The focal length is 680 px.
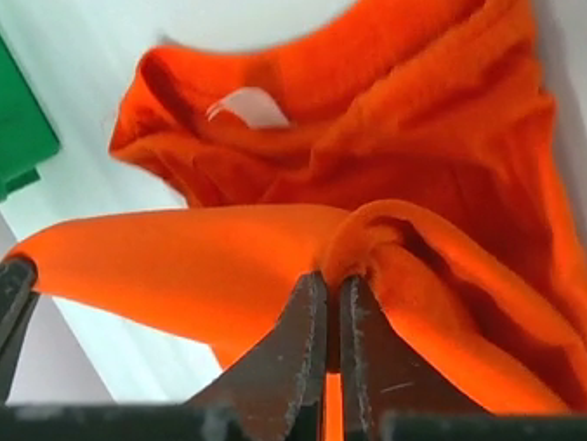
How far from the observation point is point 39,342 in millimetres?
784

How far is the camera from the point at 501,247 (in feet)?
0.711

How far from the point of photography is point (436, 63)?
7.71 inches

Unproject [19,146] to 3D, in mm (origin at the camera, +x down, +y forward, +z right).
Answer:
(-51, 485, -194)

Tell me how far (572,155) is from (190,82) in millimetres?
179

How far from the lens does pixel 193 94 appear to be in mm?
312

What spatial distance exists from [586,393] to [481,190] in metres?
0.073

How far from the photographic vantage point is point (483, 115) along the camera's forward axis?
0.197 metres

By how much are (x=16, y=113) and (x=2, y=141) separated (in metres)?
0.024

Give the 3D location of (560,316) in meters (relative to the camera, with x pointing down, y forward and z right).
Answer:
(0.030, 0.203, 0.083)

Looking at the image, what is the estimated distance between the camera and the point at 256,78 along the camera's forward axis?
0.273m

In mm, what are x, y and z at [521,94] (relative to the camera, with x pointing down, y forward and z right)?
(-36, 190, 65)

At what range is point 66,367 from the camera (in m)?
0.799

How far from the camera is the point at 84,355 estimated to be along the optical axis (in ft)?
2.583

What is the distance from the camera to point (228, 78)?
28.8 centimetres
